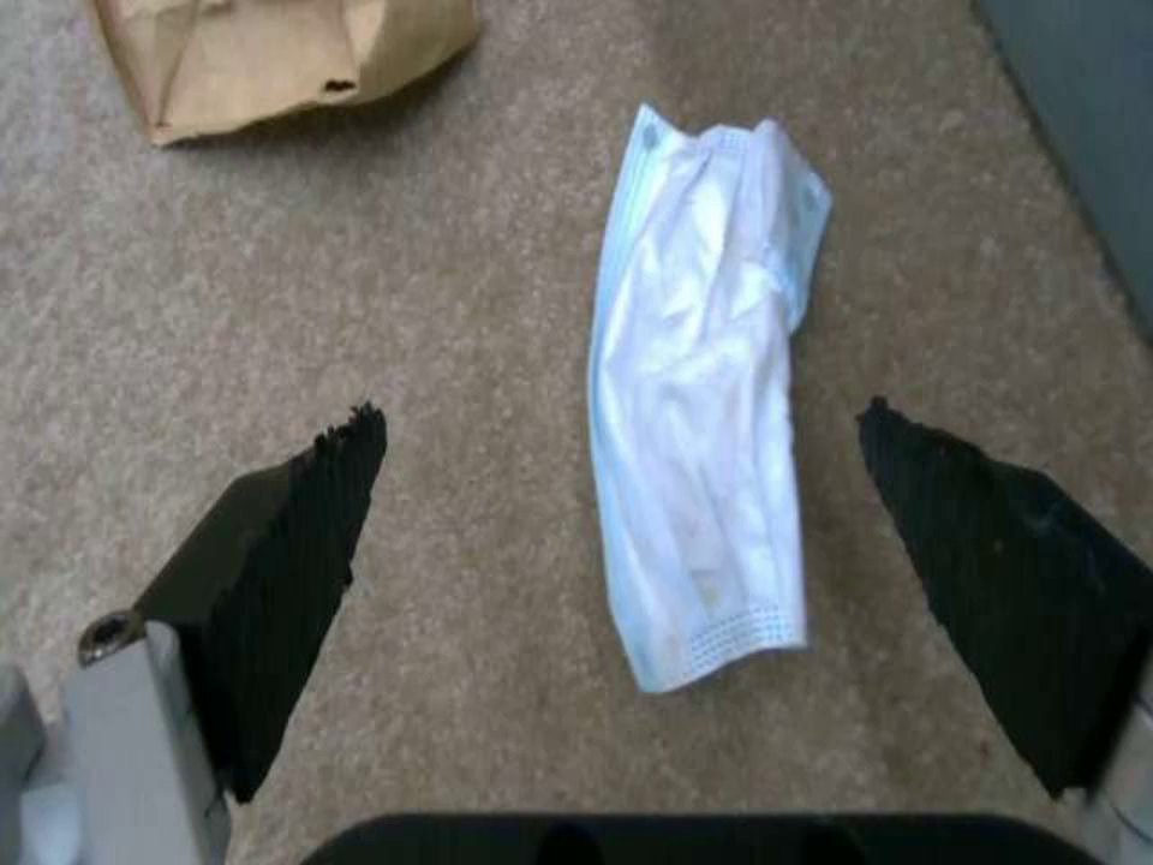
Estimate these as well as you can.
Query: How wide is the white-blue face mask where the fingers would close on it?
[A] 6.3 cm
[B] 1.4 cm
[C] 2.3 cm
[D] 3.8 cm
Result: A
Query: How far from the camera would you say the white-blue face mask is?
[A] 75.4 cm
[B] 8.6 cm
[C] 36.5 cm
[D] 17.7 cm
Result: D
